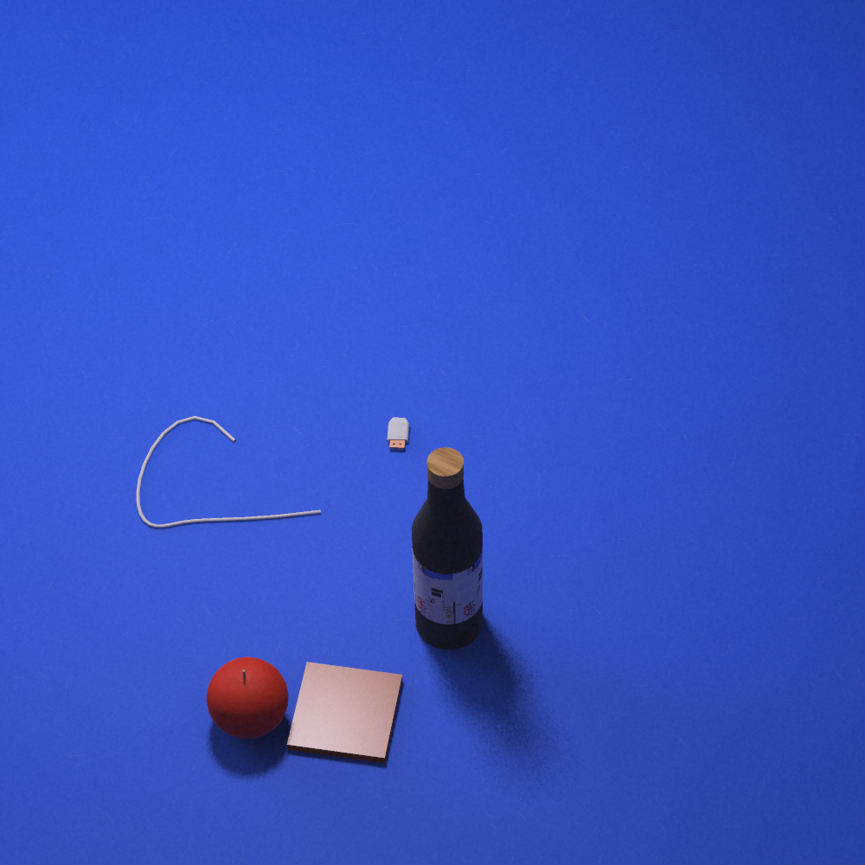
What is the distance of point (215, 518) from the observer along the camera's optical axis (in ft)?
7.170

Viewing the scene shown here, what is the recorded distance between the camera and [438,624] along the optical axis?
206.6cm

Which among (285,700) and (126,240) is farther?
(126,240)

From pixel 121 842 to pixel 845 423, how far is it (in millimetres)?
785

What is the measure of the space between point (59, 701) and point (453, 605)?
1.165 ft

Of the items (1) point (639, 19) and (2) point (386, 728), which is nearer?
(2) point (386, 728)

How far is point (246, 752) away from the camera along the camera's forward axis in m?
2.033

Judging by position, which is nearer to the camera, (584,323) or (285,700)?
(285,700)

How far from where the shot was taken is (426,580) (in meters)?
2.023

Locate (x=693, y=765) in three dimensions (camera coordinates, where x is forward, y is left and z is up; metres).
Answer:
(2.016, -0.221, -0.283)

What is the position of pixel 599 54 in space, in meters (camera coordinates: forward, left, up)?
(2.573, -0.181, 0.410)

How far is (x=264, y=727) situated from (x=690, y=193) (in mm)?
773

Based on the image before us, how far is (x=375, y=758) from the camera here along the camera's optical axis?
2.019m

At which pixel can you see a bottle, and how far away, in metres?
(447, 557), 1.986 metres

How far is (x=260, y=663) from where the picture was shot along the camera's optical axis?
79.52 inches

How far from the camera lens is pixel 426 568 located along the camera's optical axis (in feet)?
6.588

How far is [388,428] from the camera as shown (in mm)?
2244

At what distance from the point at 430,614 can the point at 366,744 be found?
126 mm

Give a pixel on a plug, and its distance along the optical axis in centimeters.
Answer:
[398,433], 223.9 centimeters
